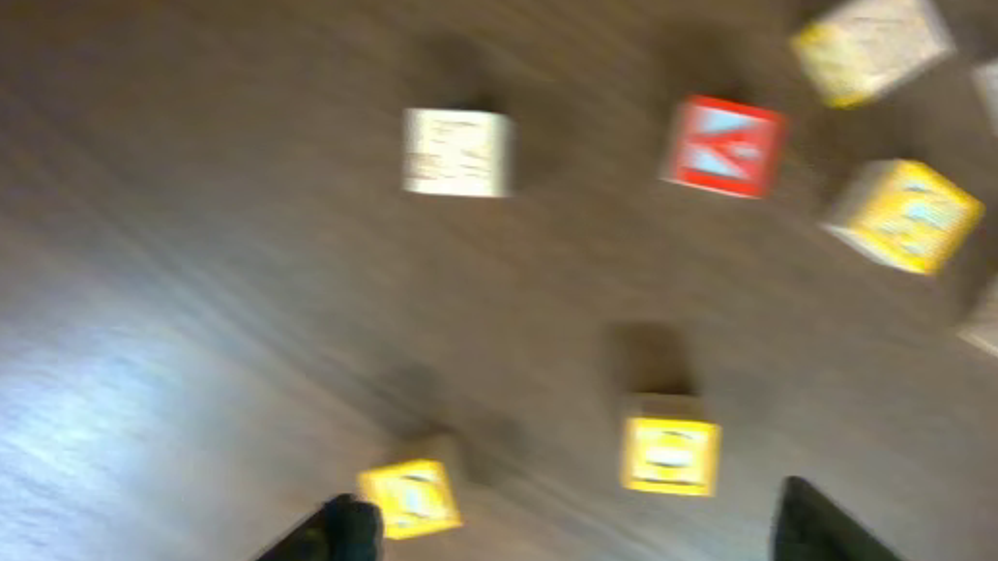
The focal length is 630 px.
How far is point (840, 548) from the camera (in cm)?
7.6
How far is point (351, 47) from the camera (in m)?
0.254
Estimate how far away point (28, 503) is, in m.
0.302
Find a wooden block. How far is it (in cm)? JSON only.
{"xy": [672, 442], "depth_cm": 24.2}
